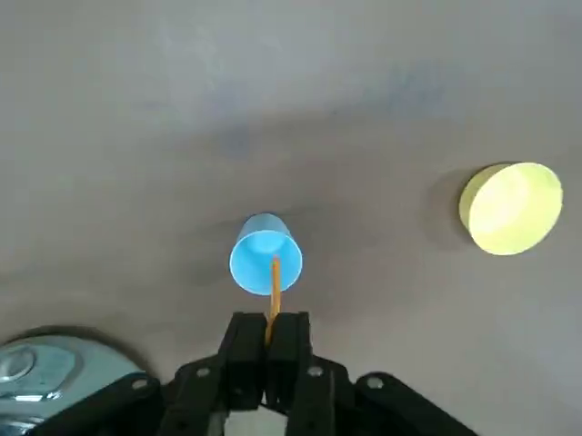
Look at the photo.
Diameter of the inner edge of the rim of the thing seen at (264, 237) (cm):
7
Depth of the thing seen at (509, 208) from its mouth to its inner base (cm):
4
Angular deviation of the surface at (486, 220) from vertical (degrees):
77
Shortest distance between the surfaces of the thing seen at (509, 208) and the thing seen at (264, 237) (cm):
21
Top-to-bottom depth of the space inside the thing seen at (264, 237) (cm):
8
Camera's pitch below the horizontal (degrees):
69
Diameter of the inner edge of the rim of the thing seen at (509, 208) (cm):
11
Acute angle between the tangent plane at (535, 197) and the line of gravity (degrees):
25
